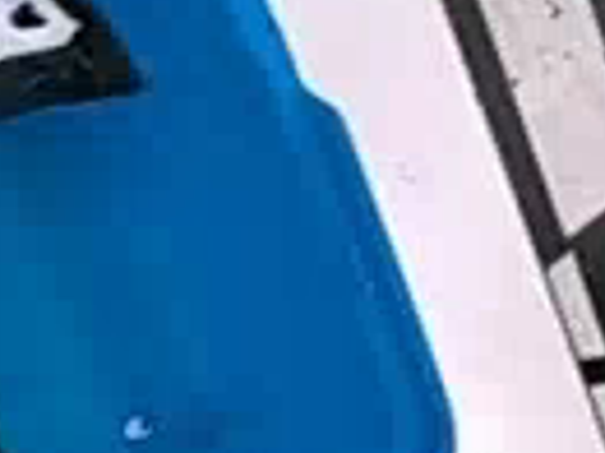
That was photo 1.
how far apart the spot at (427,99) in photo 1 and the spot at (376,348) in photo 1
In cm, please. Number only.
17.9

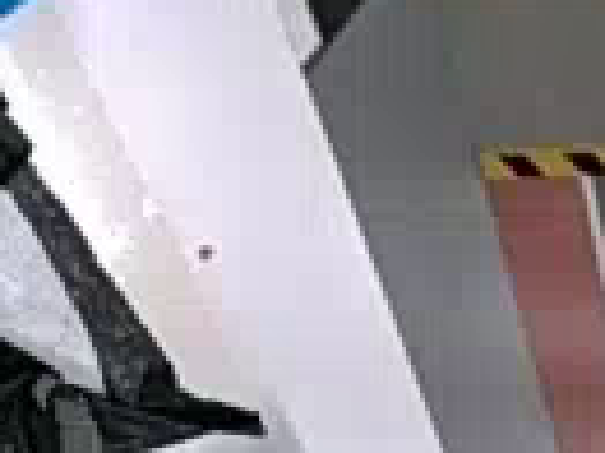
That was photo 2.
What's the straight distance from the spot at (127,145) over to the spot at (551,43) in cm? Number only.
222.3

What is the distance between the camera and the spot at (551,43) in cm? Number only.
253.2

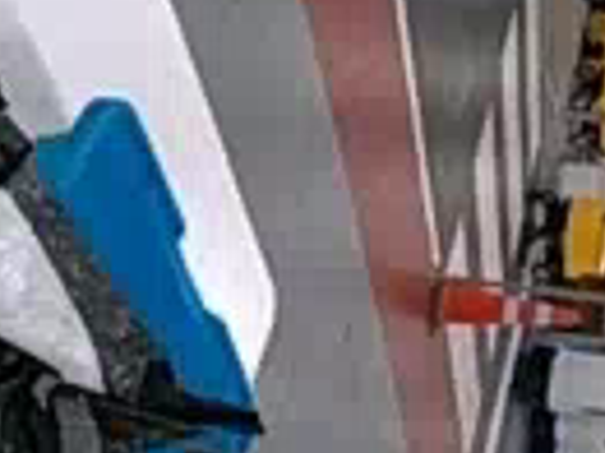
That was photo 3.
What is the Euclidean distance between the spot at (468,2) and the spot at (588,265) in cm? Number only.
382.7

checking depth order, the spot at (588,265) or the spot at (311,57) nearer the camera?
spot at (311,57)

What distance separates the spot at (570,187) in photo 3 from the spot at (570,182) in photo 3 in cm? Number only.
4.6

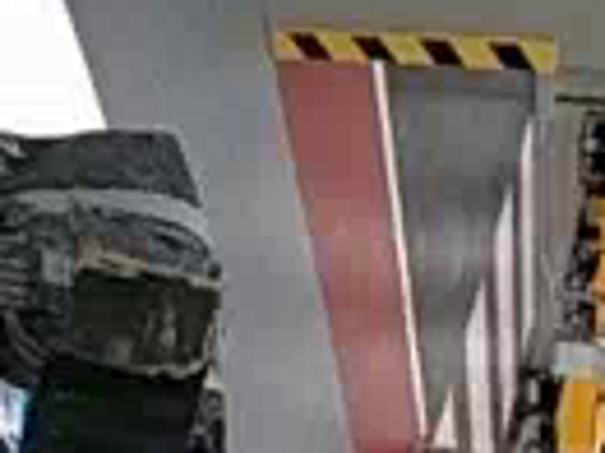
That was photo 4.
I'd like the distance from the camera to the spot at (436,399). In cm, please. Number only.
536.2

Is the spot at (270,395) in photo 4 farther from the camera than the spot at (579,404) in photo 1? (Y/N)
Y

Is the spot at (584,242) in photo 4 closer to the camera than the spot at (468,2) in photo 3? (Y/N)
N

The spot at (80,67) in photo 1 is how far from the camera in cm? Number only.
27.6

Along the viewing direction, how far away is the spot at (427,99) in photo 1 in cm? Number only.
44.0

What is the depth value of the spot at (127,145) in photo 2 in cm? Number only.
46.8

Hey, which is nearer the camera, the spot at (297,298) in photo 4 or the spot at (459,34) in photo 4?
spot at (459,34) in photo 4

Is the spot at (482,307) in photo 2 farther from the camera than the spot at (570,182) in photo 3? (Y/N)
N

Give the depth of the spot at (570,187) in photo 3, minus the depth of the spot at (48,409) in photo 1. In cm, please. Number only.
834.8

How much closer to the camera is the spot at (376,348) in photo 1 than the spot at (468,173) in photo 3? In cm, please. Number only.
545.0

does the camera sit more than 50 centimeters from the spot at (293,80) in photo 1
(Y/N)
N

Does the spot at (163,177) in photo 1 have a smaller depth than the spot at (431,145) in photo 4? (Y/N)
Y

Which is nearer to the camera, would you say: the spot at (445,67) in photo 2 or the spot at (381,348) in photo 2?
spot at (381,348) in photo 2

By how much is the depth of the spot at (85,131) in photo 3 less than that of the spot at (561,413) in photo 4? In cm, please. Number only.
810.6

